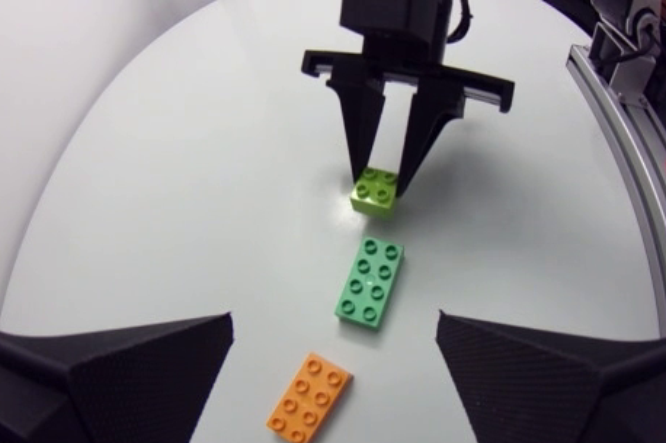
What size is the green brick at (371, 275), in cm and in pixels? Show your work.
Physical span ≈ 6.1 cm
Edges: (356, 321), (383, 242)
Apparent span = √((383 − 356)² + (321 − 242)²) = 83 px
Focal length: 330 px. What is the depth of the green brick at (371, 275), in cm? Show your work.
Distance = focal length × physical span ÷ apparent span = 330 × 6.1 ÷ 83 = 24.3 cm
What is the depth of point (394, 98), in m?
0.338
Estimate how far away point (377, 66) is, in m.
0.212
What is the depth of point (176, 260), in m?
0.296
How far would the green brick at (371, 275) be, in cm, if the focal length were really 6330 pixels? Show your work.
Distance = focal length × physical span ÷ apparent span = 6330 × 6.1 ÷ 83 = 465.2 cm
